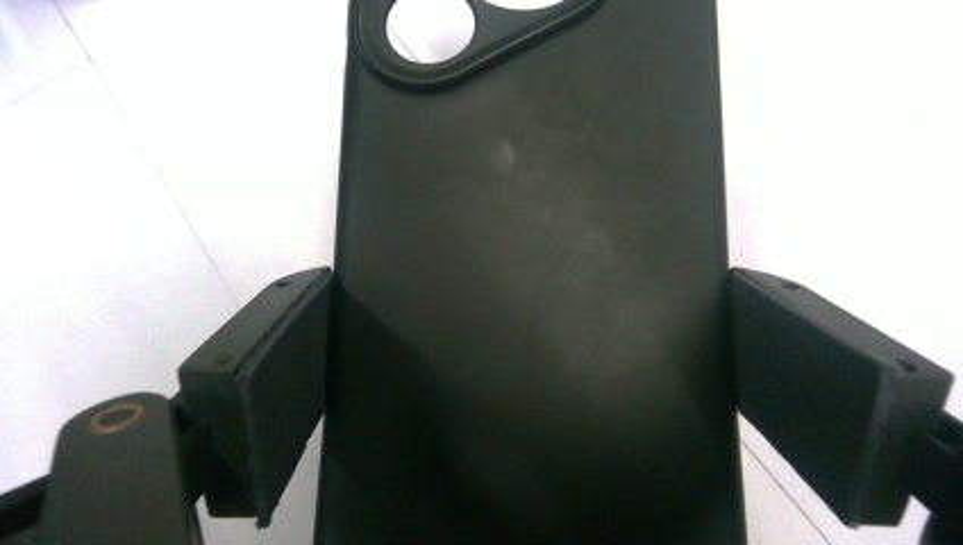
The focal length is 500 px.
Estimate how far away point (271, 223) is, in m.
0.156
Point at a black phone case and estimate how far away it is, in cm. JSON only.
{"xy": [530, 423], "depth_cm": 7.9}
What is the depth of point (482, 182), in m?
0.083
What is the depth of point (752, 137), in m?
0.158
